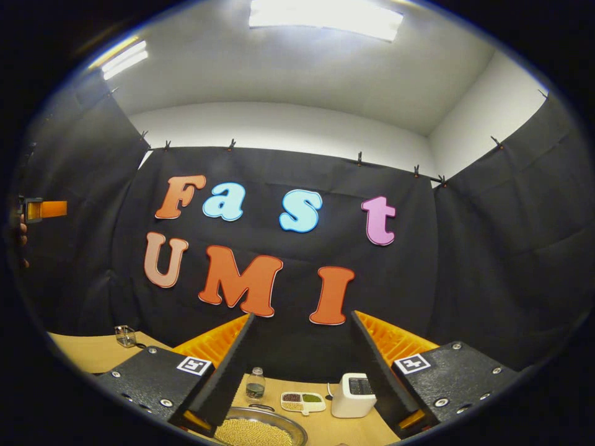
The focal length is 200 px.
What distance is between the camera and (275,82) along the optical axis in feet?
5.94

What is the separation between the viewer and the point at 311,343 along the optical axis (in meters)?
0.71

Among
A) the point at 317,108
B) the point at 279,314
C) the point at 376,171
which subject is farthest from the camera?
the point at 317,108

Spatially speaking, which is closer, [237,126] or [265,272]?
[265,272]

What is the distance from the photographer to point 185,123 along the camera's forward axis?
75.72 inches

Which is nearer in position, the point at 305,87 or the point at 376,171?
the point at 376,171

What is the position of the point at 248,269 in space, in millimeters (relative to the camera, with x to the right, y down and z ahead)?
(-203, 217, 788)

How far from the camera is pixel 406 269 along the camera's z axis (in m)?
0.78

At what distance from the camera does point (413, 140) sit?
2268 millimetres

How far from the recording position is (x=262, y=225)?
856 mm

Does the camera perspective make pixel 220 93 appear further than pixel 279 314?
Yes

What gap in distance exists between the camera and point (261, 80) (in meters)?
1.77

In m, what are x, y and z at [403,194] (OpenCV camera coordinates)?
(0.549, -0.173, 0.914)

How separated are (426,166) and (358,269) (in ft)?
7.37

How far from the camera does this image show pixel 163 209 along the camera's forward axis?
89.3 centimetres

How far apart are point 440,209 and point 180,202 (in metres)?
1.38

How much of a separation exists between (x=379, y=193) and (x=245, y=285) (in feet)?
2.57

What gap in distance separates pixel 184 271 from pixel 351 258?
2.510ft

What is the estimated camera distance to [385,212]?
859 mm

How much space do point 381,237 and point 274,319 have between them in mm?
616

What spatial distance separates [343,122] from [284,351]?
263.8 centimetres

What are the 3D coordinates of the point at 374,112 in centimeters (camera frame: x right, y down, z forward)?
(101.9, -170.8, 215.3)

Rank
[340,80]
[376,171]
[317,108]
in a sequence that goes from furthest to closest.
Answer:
[317,108]
[340,80]
[376,171]
